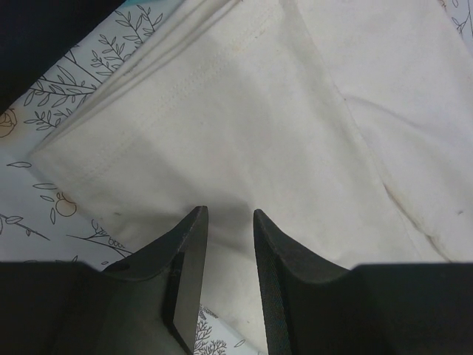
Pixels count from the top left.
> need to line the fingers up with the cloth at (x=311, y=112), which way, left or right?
right
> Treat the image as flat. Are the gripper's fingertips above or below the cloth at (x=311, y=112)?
below
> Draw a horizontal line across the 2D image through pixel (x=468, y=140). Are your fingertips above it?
no
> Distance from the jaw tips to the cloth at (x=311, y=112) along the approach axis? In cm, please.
5.6
